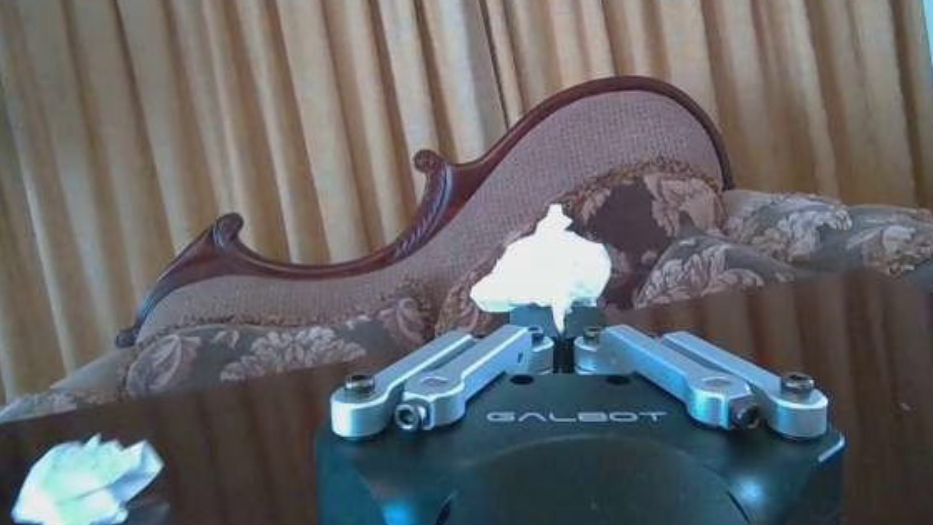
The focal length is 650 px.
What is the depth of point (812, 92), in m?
2.273
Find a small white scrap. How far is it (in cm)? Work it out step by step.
Location: (75, 492)
Endpoints: (44, 455), (127, 514)
Span in pixels = √((127 - 44)² + (514 - 455)²) = 102 px
Actual span ≈ 5.8 cm
Distance from the camera = focal length · actual span / span in pixels = 650 · 5.8 / 102 = 37.0 cm
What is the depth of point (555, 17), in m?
2.294
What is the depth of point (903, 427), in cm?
35.0
